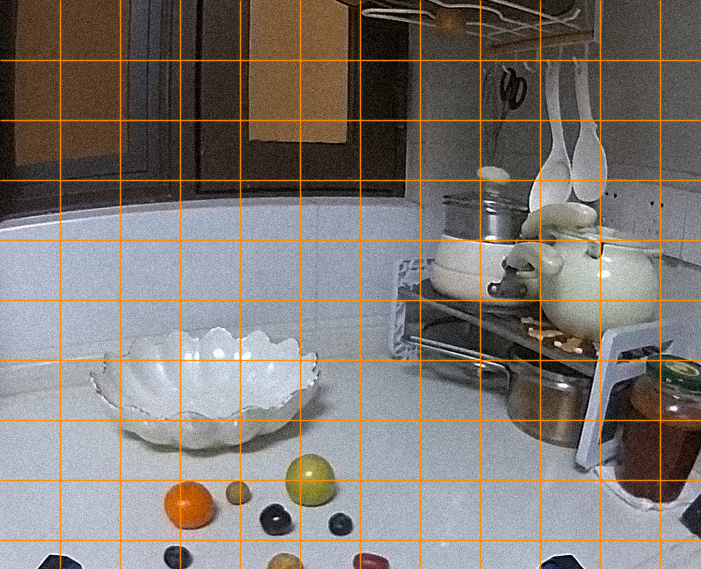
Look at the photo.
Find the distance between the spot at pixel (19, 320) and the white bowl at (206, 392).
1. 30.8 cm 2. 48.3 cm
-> 1
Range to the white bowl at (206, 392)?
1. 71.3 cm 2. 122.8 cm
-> 1
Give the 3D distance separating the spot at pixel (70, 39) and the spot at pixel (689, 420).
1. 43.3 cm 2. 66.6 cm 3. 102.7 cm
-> 3
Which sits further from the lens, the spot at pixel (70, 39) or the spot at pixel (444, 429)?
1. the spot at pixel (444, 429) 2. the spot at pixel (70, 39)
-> 2
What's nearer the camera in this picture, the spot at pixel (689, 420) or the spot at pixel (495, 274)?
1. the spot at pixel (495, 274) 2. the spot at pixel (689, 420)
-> 2
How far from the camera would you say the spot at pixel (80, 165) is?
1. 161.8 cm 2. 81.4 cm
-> 2
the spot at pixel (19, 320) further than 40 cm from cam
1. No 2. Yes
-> 2
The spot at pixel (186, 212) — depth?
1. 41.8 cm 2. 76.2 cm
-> 2
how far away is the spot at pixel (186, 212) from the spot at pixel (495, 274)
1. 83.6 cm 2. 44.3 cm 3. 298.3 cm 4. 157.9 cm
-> 2
